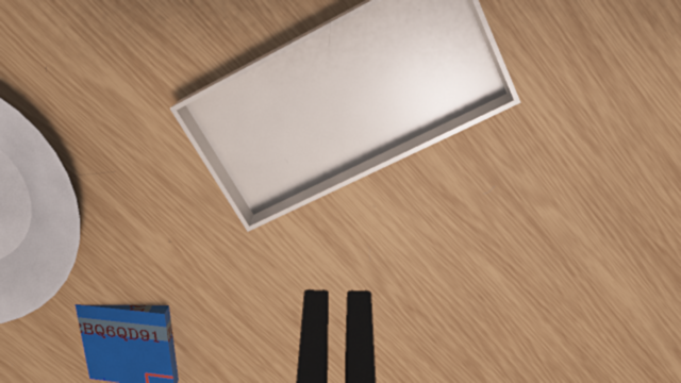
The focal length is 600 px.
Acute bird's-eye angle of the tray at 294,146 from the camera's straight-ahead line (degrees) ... 60°
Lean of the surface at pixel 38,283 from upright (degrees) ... 66°
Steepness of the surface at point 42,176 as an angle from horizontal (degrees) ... 24°
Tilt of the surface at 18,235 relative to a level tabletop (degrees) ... 1°
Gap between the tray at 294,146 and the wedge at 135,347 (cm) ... 8.2 cm
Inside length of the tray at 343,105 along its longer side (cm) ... 15.5 cm
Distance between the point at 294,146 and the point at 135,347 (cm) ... 16.8 cm
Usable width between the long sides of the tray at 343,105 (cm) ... 7.4 cm
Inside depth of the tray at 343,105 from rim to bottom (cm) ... 1.6 cm
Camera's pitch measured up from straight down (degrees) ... 22°
